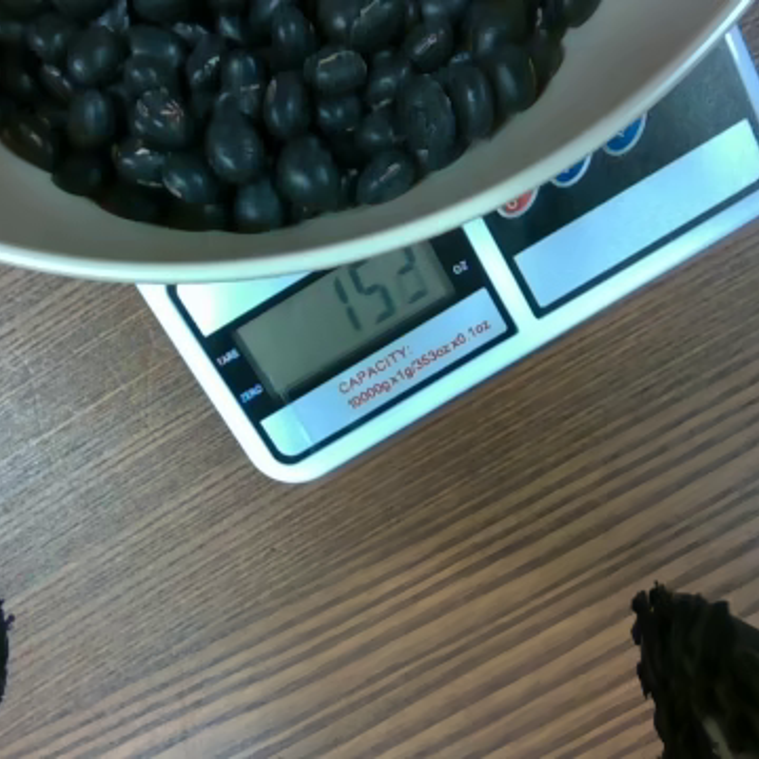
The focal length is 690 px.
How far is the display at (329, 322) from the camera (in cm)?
16.7
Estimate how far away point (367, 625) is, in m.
0.193
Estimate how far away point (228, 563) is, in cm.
19.1
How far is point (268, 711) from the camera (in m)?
0.196
